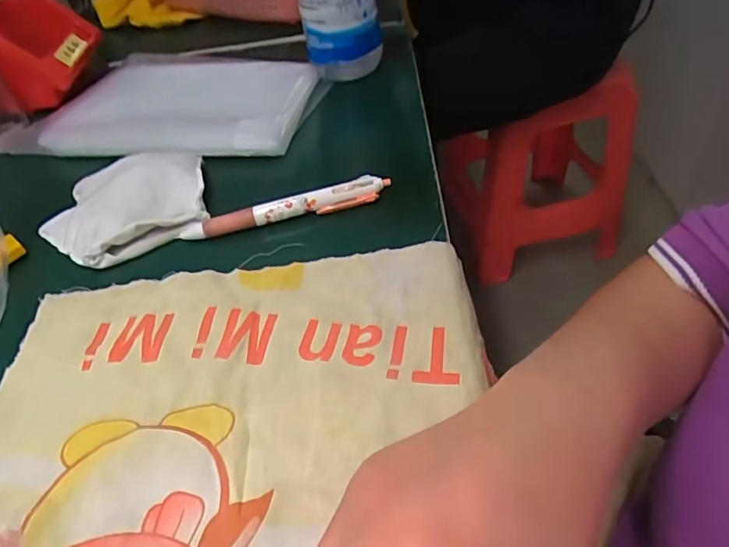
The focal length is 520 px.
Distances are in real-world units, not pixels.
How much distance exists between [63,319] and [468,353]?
241 millimetres

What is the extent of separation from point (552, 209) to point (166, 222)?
3.244 ft

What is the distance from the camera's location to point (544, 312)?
1.401 meters

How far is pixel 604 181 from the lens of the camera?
116.8cm

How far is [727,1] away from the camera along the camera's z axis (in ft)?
3.508

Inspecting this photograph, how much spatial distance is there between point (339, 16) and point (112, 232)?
0.257 metres

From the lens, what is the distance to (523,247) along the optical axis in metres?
1.227

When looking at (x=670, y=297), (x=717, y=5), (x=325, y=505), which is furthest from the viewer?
(x=717, y=5)

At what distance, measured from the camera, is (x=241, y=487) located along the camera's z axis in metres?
0.230

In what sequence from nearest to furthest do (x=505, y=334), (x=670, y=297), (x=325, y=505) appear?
(x=325, y=505), (x=670, y=297), (x=505, y=334)

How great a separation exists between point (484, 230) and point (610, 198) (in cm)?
30.9

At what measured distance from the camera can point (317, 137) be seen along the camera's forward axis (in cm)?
44.9

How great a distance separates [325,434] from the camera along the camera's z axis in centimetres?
24.3

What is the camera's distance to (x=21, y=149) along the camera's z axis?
0.459 m

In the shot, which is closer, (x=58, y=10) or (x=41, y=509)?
(x=41, y=509)

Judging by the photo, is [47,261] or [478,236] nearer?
[47,261]

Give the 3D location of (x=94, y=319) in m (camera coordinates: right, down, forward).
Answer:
(-0.163, 0.028, 0.316)

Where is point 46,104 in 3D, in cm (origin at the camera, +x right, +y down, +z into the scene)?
(-31.7, -16.8, 52.1)

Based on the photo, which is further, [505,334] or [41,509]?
[505,334]

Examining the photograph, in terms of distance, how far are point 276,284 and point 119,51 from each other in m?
0.571

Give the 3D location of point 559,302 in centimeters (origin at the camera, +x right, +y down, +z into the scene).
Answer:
(51.5, 7.6, 138.7)

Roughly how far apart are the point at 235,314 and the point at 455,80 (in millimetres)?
886

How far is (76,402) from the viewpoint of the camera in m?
0.274
